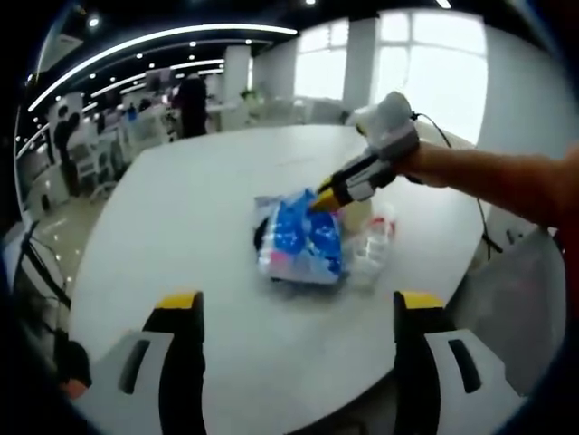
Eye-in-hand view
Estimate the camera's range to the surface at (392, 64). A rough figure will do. 194 centimeters
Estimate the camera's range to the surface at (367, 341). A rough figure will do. 18 centimeters
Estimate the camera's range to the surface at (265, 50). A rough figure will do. 445 centimeters
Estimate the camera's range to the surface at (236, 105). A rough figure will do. 267 centimeters
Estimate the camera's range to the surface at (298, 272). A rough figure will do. 22 centimeters
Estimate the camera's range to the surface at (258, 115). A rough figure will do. 242 centimeters
